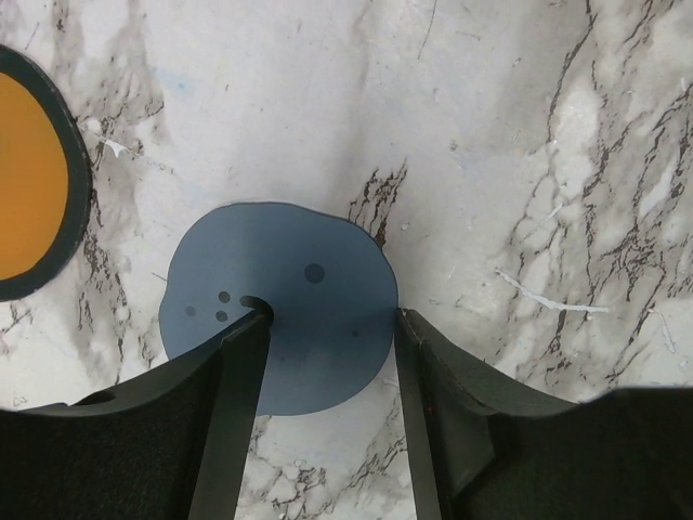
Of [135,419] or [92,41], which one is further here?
[92,41]

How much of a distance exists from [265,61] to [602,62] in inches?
4.07

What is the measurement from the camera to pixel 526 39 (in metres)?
0.127

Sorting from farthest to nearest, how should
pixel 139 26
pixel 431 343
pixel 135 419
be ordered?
pixel 139 26 > pixel 431 343 > pixel 135 419

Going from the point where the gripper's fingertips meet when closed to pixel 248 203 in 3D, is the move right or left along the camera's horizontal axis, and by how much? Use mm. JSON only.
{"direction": "left", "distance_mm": 27}

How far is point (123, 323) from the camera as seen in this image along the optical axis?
158 millimetres

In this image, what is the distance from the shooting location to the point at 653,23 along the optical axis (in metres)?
0.124

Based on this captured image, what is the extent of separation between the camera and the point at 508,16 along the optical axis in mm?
126

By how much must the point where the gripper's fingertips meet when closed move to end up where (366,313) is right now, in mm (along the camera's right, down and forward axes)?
(13, -2, 1)

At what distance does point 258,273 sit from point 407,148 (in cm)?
6.6

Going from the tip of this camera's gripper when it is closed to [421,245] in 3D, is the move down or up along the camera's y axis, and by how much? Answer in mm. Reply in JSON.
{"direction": "up", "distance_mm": 25}

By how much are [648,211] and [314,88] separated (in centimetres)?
11.6

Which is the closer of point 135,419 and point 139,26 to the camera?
point 135,419

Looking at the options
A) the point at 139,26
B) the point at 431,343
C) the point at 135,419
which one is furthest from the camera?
the point at 139,26

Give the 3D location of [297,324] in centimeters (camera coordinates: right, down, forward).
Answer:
(-1.9, 2.1, 15.3)

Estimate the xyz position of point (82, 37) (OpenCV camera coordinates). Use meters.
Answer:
(-0.084, -0.072, 0.132)

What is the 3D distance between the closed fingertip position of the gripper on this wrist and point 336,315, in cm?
0.3

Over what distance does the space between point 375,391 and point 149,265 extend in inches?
3.73

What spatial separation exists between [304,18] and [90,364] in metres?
0.147

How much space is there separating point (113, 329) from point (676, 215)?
0.665ft

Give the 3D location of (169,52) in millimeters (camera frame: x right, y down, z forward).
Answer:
(-57, -67, 132)

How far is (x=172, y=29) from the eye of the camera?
0.131 meters

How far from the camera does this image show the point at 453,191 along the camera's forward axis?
0.459 ft

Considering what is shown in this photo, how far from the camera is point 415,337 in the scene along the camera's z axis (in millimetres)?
113

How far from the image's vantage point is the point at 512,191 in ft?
0.457

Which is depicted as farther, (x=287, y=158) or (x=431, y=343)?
(x=287, y=158)

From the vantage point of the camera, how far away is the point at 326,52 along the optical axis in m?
0.130
